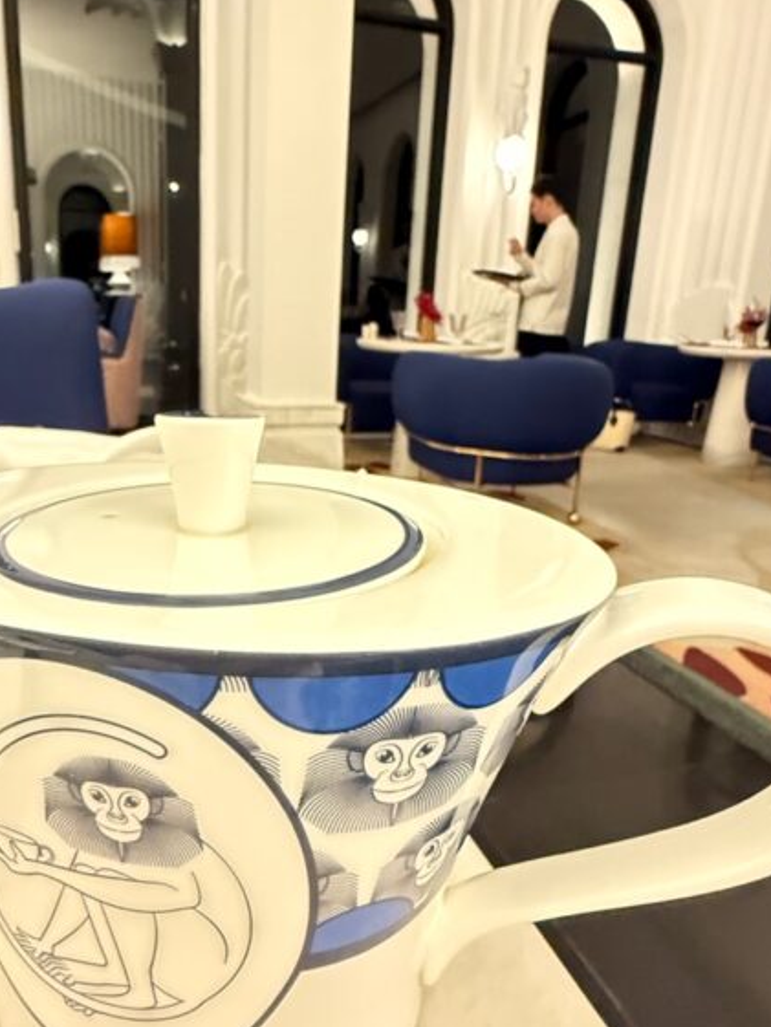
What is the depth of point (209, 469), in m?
0.22
